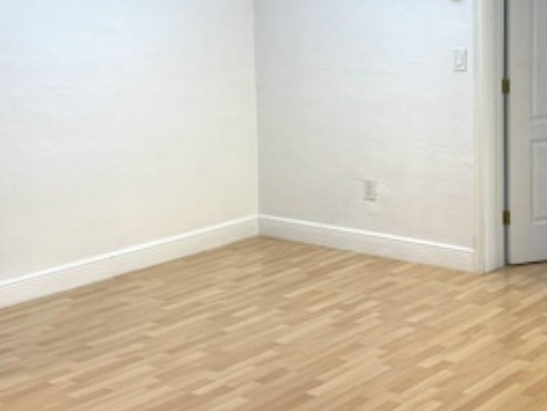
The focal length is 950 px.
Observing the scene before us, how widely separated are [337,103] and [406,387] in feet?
8.01

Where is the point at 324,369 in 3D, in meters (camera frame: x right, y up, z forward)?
(0.22, -0.69, 4.14)

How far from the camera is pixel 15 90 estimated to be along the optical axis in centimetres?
501

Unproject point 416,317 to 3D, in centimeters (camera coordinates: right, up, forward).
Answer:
(71, -55, 475)

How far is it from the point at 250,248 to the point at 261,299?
111 cm

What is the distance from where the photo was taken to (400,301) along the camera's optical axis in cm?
501

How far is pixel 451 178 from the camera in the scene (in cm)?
548

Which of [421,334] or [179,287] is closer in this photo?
[421,334]

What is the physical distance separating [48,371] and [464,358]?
5.86 ft

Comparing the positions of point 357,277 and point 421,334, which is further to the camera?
point 357,277

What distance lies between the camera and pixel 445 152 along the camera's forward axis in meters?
5.48

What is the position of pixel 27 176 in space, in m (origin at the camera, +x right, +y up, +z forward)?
(-1.29, 0.16, 5.13)

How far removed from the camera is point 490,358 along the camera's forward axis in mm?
4172

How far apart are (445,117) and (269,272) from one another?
1363 mm

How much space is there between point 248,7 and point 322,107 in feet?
2.87

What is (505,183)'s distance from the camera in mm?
5488

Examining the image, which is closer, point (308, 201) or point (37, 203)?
point (37, 203)

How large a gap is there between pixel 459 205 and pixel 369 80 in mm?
937

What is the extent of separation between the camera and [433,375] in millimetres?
4019

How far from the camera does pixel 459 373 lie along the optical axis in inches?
159

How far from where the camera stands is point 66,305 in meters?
5.15
